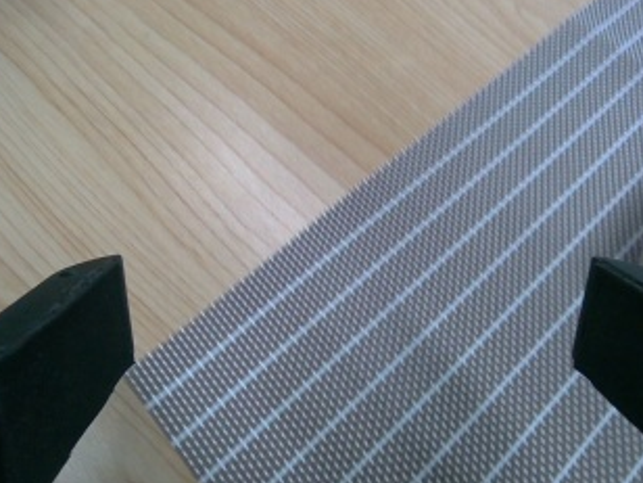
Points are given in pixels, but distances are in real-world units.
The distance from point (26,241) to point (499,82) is 185 mm.
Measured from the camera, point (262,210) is 156 mm away.
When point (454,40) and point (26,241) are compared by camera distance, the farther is point (454,40).
